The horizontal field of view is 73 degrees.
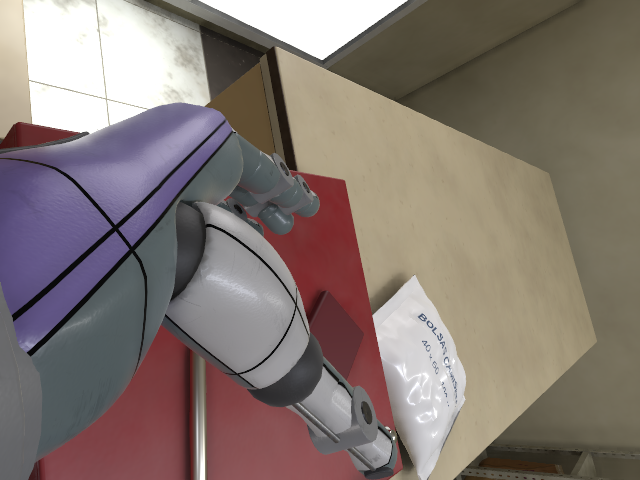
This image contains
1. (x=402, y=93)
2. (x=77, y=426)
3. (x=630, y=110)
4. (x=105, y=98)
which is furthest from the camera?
(x=402, y=93)

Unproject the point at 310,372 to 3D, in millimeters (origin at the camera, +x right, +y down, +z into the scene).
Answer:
(-2, 34, 111)

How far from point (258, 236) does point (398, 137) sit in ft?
2.67

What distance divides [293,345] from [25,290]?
0.06m

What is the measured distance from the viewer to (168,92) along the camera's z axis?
1.72m

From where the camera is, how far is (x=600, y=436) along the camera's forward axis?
223.3 cm

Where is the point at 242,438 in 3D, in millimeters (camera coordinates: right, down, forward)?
(-63, 162, 353)

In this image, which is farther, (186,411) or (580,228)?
(580,228)

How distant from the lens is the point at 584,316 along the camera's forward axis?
1648 millimetres

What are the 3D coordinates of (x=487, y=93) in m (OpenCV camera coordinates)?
(1.019, -0.892, 2.628)

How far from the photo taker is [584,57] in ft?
7.51

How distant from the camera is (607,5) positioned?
222.4 cm

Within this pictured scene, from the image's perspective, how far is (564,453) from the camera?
2.31 metres

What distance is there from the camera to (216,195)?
0.375 ft

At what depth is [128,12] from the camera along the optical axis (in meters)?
1.68

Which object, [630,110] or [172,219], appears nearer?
[172,219]

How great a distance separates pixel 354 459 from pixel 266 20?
84.95 inches

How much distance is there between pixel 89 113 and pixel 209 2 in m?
0.74

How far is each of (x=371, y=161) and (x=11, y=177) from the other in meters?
0.73

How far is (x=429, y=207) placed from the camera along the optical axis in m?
0.89

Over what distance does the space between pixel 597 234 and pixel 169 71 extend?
7.260ft

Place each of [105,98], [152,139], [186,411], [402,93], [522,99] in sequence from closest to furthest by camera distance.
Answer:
[152,139] < [186,411] < [105,98] < [522,99] < [402,93]

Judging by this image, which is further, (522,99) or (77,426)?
(522,99)
